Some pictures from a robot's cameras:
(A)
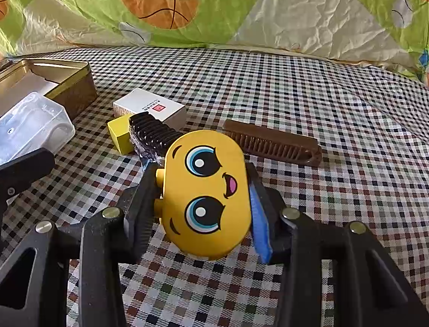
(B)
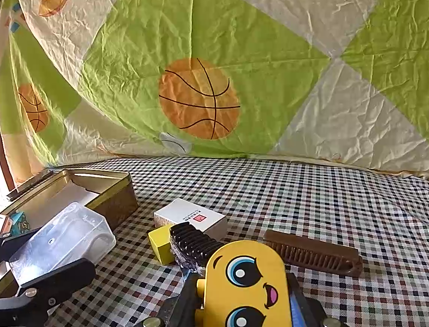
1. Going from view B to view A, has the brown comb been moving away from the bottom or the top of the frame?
The bottom
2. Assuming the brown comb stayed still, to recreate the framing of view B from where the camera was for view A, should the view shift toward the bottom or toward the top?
Toward the top
